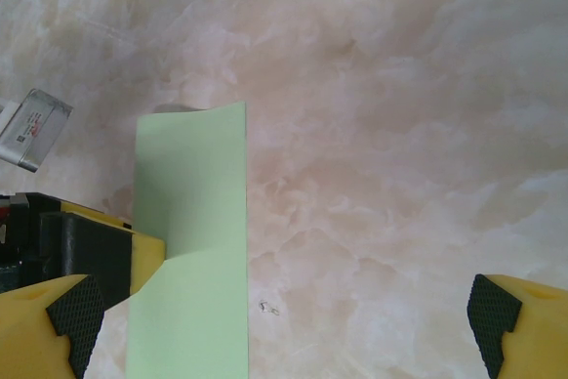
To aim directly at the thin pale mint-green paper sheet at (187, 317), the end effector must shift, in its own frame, down.
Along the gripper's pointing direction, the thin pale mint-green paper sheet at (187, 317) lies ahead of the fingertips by 11cm.
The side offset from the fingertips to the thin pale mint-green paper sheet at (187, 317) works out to 6cm to the left.
